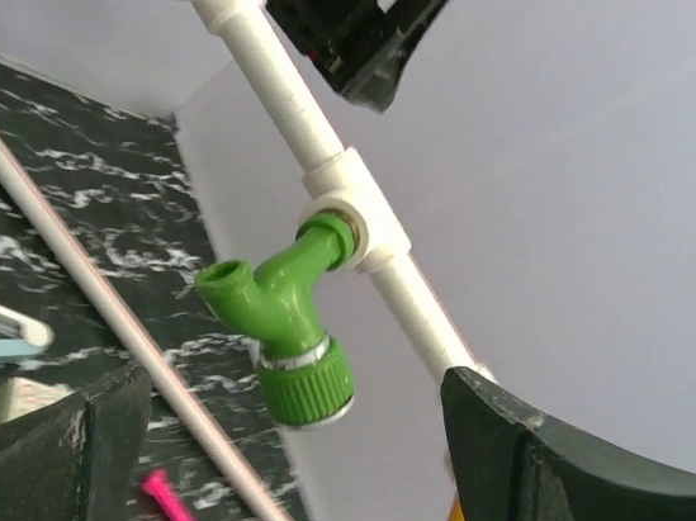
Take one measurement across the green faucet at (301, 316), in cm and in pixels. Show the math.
Physical size ≈ 6.9 cm
Edges: (273, 257), (347, 408)
Size in the image = sqrt((347 - 273)^2 + (408 - 257)^2) = 168 px
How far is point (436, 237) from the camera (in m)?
0.712
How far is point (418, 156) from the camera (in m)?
0.723
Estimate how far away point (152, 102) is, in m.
0.898
